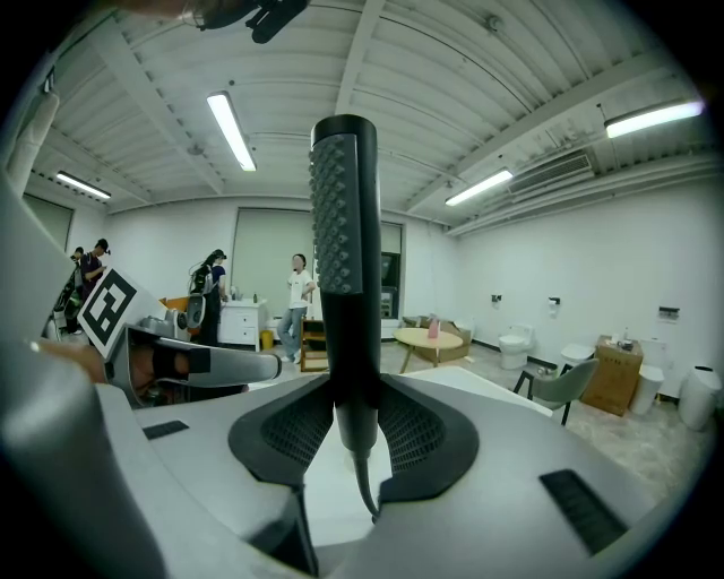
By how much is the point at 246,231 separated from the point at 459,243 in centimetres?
460.5

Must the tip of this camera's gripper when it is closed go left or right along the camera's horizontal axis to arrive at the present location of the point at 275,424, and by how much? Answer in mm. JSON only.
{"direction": "left", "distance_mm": 30}

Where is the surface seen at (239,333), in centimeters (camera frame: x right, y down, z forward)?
(-180.6, 62.8, 220.8)

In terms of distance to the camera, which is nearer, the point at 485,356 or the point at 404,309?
the point at 485,356

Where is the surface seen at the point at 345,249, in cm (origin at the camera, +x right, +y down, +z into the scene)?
(-0.6, -1.6, 6.3)

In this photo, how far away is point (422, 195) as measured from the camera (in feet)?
8.704

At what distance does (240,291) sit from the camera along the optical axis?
2.690m

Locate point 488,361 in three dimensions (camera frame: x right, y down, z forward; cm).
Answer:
(208.1, 114.8, 229.7)

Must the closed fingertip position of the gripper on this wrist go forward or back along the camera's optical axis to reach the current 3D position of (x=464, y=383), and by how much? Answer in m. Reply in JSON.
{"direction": "forward", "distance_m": 0.828}

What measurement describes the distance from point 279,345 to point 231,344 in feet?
2.658

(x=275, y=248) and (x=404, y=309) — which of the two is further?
(x=404, y=309)

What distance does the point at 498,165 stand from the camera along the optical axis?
1640mm

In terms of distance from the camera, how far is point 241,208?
2.673 meters

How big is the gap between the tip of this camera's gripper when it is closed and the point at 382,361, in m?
2.601

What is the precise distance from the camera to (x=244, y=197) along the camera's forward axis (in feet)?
8.640

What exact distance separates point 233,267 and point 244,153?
6.524 ft

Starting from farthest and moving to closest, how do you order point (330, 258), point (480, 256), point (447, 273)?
point (447, 273), point (480, 256), point (330, 258)

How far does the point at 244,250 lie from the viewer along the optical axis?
107.18 inches

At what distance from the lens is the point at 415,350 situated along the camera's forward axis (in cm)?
278.6

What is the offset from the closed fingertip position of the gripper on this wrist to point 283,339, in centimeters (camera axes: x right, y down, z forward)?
(-102.0, 59.9, 202.0)

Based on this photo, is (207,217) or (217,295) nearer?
(217,295)

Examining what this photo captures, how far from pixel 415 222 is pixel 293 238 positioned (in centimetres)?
255.6

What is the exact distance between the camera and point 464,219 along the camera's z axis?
3507 millimetres

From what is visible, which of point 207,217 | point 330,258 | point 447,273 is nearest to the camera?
point 330,258

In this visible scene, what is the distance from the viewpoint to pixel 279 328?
6.999ft

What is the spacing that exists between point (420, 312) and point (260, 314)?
117.91 inches

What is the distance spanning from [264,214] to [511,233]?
15.144ft
